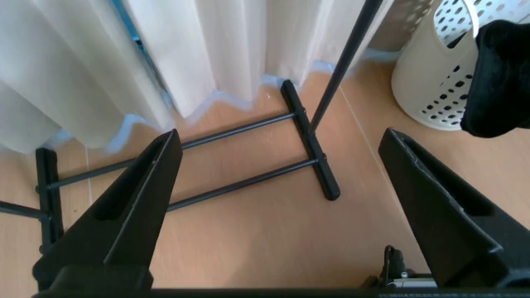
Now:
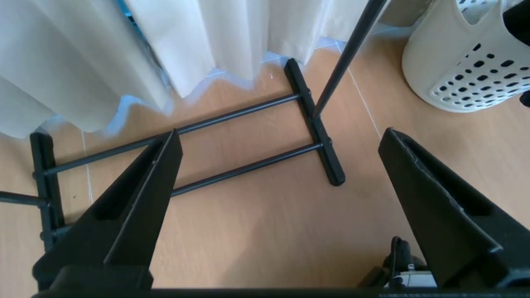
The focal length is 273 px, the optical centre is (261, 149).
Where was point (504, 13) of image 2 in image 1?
[476, 38]
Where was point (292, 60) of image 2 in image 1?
[288, 81]
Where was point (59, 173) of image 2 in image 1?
[61, 187]
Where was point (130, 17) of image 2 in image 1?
[137, 41]
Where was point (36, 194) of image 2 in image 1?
[38, 207]
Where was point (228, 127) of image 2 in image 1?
[226, 143]
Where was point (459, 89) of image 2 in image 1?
[444, 108]
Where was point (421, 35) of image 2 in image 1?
[407, 58]
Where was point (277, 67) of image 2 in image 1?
[274, 88]
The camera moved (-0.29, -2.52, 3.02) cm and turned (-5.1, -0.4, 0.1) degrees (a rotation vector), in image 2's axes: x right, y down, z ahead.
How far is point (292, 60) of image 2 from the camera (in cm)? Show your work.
Match in image 1: (288, 81)
Lens distortion: small
Without the rotation = (288, 81) rotated by (5.1, 0.4, -0.1) degrees = (291, 54)
Parallax in y = 54 - 60 = -6 px, too small to triangulate
Estimated depth: about 84.6 cm
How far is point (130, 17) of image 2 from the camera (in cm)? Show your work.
Match in image 1: (137, 41)
Lens distortion: small
Without the rotation = (137, 41) rotated by (5.1, 0.4, -0.1) degrees = (134, 12)
Parallax in y = 12 - 17 = -5 px, too small to triangulate
Estimated depth: about 50.8 cm
